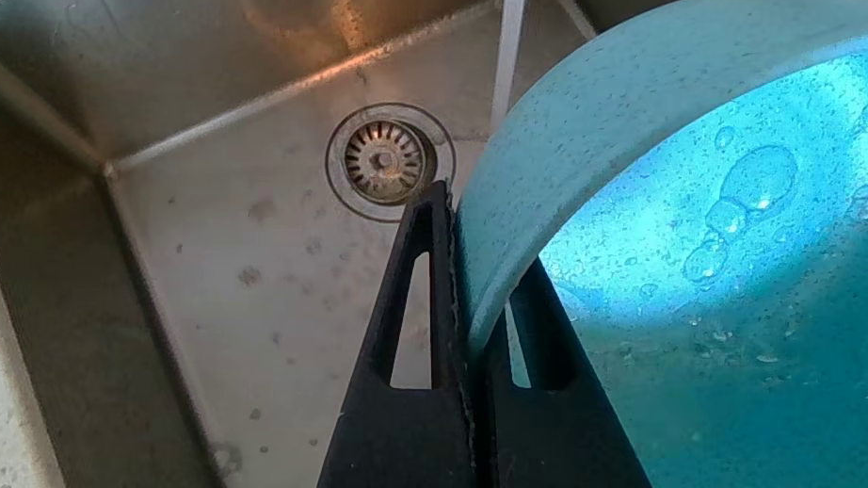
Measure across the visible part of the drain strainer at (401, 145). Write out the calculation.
Physical span ≈ 12.2 cm
Edges: (337, 195), (437, 119)
Span in the image = √((437 − 337)² + (195 − 119)²) = 126 px
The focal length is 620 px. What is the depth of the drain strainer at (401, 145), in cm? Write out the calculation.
Distance = focal length × physical span / span in the image = 620 × 12.2 / 126 = 60.0 cm
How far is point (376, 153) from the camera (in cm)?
58.4
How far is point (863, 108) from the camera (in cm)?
12.8
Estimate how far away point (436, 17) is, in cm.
60.7
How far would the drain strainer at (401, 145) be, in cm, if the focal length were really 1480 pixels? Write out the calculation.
Distance = focal length × physical span / span in the image = 1480 × 12.2 / 126 = 143.3 cm
